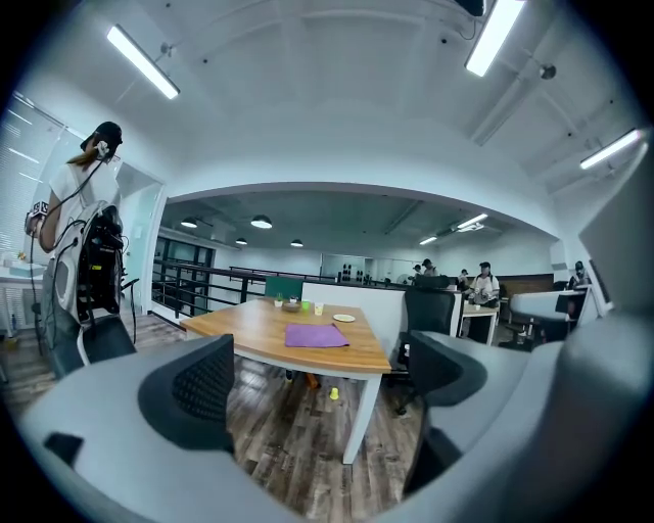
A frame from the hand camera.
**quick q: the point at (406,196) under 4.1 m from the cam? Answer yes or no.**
Yes

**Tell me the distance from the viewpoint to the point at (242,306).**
About 1.06 m

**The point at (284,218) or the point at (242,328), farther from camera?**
The point at (284,218)

